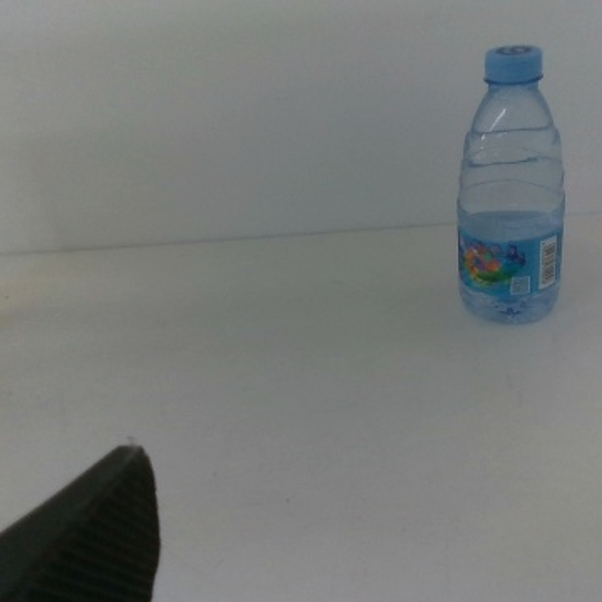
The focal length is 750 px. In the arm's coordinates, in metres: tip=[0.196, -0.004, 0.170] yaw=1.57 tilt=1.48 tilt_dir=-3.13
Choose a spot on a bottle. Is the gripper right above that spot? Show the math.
Bottle: at (510, 198)
Spot straight below the gripper: below the picture
Offset right in the picture ≈ 0.086 m
Offset up in the picture ≈ 0.342 m
Picture right, in the arm's axes = (cos(yaw), sin(yaw)) = (cos(1.57), sin(1.57)) = (0.001, 1.000)
Picture up, in the arm's axes = (-sin(yaw), cos(yaw)) = (-1.000, 0.001)
Move = offset right × picture right + offset up × picture up = 0.086 × (0.001, 1.000) + 0.342 × (-1.000, 0.001) = (-0.342, 0.086) m
Goal = tip + move = (0.196, -0.004) + (-0.342, 0.086) = (-0.146, 0.082) m
Distance to move = √((-0.342)² + 0.086²) = 0.353 m
Lined up (within 0.02 m)? 0.353 ≥ 0.02, so no
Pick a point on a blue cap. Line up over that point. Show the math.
Blue cap: at (510, 61)
Spot straight below the gripper: below the picture
Offset right in the picture ≈ 0.088 m
Offset up in the picture ≈ 0.352 m
Picture right, in the arm's axes = (cos(yaw), sin(yaw)) = (cos(1.57), sin(1.57)) = (0.001, 1.000)
Picture up, in the arm's axes = (-sin(yaw), cos(yaw)) = (-1.000, 0.001)
Move = offset right × picture right + offset up × picture up = 0.088 × (0.001, 1.000) + 0.352 × (-1.000, 0.001) = (-0.352, 0.088) m
Goal = tip + move = (0.196, -0.004) + (-0.352, 0.088) = (-0.156, 0.084) m
Distance to move = √((-0.352)² + 0.088²) = 0.363 m
Already lined up (within 0.02 m)? 0.363 ≥ 0.02, so no
